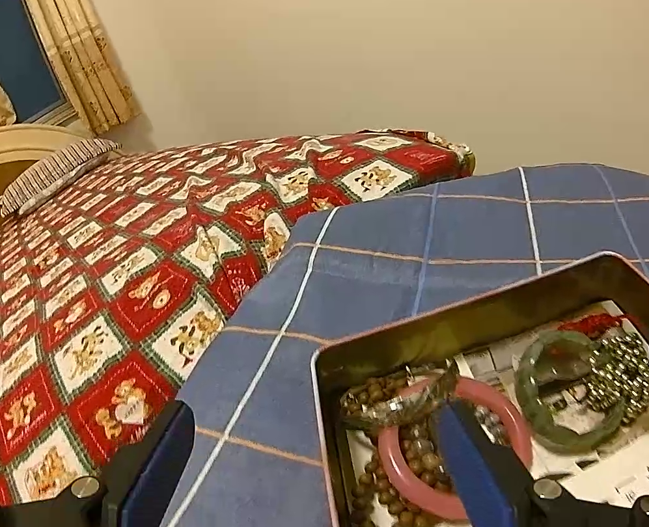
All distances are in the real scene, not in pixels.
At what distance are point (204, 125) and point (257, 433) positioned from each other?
8.268 feet

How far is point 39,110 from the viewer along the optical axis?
1.666 meters

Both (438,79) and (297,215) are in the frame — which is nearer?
(297,215)

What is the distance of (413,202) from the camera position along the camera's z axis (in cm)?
37.8

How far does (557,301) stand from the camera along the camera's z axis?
221 millimetres

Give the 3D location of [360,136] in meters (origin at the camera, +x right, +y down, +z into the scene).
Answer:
(0.065, -0.226, 0.687)

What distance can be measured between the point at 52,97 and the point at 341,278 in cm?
225.6

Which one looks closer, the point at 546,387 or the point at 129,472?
the point at 129,472

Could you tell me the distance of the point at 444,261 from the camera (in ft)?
1.034

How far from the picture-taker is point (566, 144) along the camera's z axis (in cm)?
116.9

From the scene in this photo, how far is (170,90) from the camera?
2.187 meters

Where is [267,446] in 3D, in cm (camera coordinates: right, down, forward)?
(-3.3, 10.7, 21.5)

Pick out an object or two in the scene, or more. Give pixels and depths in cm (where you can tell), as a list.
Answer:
- pink bangle (505, 405)
- green jade bangle (570, 434)
- tablecloth (440, 222): 35.1 cm
- red patterned quilt (49, 340): 38.4 cm
- shallow metal tin (447, 313): 21.2 cm

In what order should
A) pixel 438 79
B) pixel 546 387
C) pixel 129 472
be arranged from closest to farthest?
pixel 129 472
pixel 546 387
pixel 438 79

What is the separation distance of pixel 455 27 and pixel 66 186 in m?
1.700

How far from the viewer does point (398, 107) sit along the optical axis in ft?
5.061

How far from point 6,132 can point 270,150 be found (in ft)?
5.739

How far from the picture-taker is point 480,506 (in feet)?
0.242
